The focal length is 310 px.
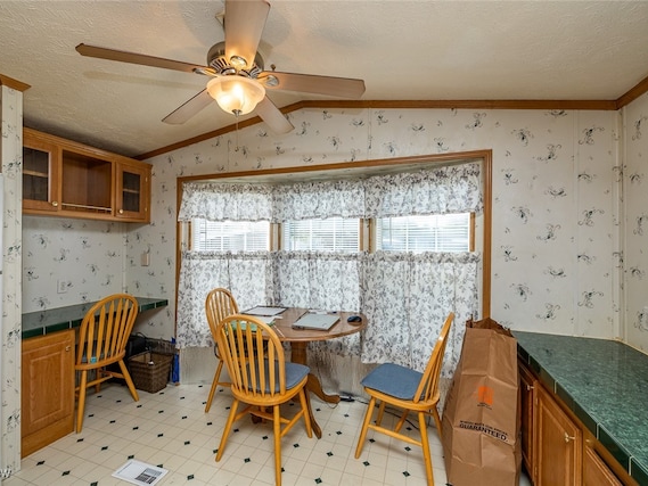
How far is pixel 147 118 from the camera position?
2.48m

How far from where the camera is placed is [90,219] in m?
2.70

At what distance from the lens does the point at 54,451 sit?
2.02 m

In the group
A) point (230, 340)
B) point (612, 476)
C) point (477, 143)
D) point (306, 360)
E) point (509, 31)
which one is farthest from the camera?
point (306, 360)

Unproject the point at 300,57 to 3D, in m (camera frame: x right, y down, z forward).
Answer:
(-0.14, -1.06, 1.80)

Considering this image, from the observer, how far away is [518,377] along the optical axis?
1843mm

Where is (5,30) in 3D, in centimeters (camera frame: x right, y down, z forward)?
(-151, -101, 143)

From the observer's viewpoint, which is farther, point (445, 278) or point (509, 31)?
point (445, 278)

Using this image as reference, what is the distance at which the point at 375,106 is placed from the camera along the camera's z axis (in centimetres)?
247

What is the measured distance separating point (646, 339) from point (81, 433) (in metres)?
3.63

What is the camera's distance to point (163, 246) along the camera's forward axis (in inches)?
124

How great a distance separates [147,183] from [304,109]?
1.80 metres

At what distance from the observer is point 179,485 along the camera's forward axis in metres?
1.76

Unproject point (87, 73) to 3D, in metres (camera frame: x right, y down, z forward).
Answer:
(-1.42, -1.01, 1.83)

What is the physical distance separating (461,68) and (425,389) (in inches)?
75.6

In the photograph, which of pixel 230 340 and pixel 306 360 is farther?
pixel 306 360

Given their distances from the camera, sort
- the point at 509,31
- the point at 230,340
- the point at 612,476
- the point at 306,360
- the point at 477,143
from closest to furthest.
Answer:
the point at 612,476
the point at 509,31
the point at 230,340
the point at 477,143
the point at 306,360

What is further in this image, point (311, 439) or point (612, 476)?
point (311, 439)

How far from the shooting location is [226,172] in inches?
115

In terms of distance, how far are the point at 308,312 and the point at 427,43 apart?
2052 mm

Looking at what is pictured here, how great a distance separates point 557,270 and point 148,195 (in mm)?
3573

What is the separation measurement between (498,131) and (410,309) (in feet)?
4.66

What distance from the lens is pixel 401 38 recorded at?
5.10 ft
